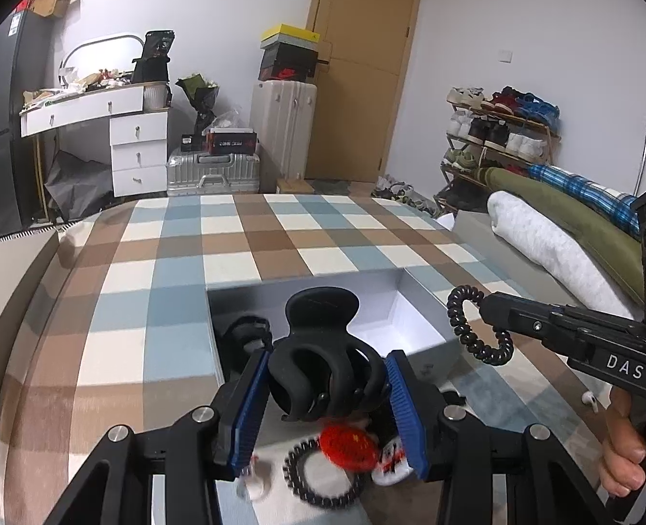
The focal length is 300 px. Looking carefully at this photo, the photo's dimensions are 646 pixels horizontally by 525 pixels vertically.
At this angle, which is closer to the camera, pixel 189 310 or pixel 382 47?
pixel 189 310

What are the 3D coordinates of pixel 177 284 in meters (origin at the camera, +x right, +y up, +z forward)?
(-0.161, -0.022, 0.299)

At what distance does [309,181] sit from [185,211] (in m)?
1.881

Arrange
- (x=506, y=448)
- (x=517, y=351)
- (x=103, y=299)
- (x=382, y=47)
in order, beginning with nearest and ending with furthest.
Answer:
1. (x=506, y=448)
2. (x=103, y=299)
3. (x=517, y=351)
4. (x=382, y=47)

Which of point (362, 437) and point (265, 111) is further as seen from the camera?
point (265, 111)

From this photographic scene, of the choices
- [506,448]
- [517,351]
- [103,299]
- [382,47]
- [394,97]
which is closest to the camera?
[506,448]

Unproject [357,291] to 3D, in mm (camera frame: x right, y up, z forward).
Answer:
(30, -25, 258)

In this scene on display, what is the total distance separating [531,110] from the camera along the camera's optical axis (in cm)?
105.2

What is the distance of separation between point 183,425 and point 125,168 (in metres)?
1.747

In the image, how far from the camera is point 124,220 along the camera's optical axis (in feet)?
1.352

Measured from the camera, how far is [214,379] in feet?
0.677

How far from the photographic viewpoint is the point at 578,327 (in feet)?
0.338

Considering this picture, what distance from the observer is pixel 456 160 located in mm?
1542

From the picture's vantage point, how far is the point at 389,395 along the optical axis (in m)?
0.109

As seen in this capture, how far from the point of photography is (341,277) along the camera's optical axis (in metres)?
0.246

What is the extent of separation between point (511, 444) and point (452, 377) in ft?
0.663

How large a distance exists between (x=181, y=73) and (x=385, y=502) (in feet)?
7.073

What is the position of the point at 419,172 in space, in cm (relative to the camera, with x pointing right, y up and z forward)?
(73.2, 70.1, 213.5)

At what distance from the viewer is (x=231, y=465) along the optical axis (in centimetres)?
6.0

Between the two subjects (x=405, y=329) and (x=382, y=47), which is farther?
(x=382, y=47)

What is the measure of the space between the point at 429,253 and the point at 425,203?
5.373 ft

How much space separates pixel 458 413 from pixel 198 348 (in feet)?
0.711

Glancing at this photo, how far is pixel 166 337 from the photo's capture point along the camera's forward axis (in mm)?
232
